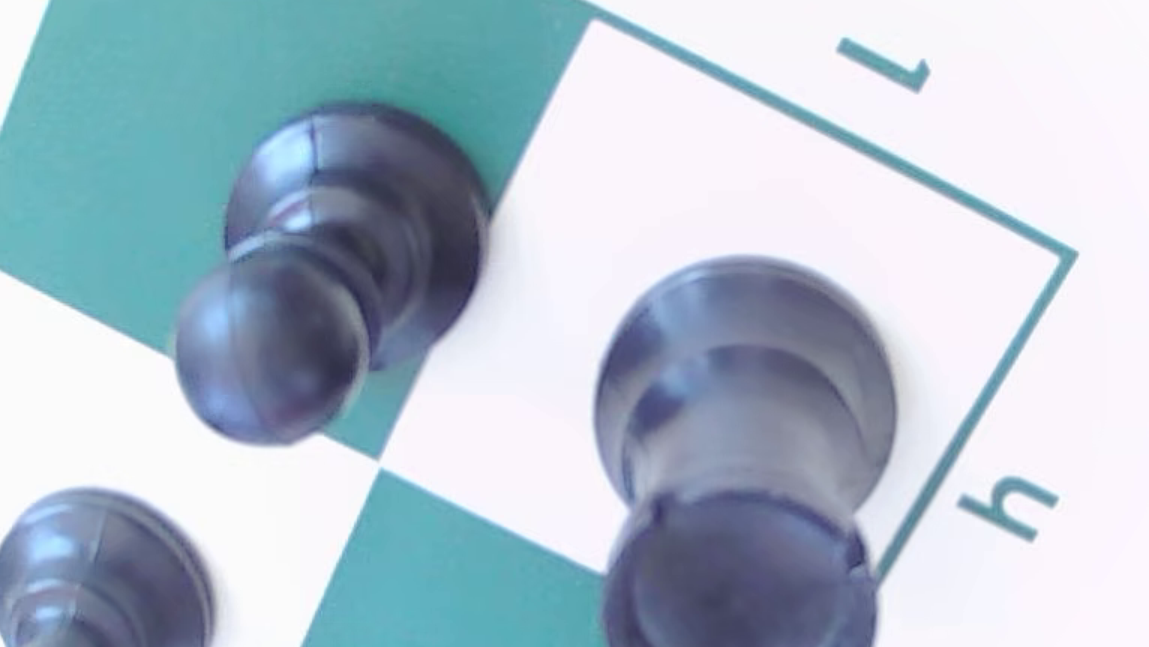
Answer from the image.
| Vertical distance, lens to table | 0.126 metres. |
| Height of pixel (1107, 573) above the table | 0.000 metres. |
